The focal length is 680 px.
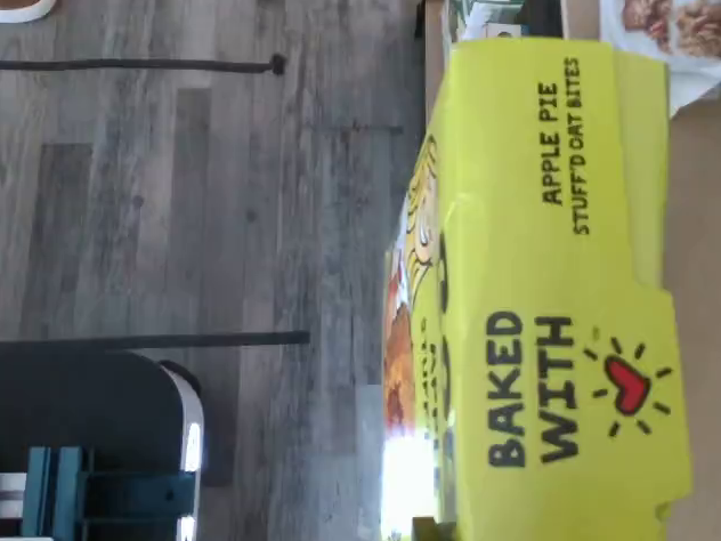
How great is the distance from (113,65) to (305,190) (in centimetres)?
39.5

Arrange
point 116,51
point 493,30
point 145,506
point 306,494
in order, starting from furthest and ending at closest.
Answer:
1. point 116,51
2. point 306,494
3. point 493,30
4. point 145,506

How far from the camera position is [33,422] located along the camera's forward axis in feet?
2.174

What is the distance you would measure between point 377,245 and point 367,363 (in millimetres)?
187

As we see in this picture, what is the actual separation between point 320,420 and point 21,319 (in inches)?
18.52

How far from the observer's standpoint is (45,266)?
3.484 feet

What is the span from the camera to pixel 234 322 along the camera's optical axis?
1.040m

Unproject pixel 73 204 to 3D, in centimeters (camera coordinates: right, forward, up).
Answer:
(-44.9, 109.4, 10.2)

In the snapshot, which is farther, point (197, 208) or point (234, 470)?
point (197, 208)

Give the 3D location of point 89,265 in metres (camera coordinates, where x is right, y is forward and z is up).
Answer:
(-0.414, 1.063, 0.008)

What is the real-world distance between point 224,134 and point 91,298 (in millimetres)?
333

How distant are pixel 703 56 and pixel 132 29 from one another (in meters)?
1.095

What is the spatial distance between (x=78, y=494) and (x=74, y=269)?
547mm

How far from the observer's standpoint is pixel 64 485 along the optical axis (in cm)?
58.8

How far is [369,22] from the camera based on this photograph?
47.43 inches

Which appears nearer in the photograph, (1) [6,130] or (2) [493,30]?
(2) [493,30]

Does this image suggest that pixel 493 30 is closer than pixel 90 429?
No

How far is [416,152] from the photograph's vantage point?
1.132 m

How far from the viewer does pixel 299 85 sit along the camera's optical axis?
3.821ft

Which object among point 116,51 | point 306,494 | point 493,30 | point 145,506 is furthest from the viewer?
point 116,51

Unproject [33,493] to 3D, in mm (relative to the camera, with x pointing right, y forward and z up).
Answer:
(-276, 585, -188)

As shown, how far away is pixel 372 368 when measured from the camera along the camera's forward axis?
40.27 inches

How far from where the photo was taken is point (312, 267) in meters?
1.068
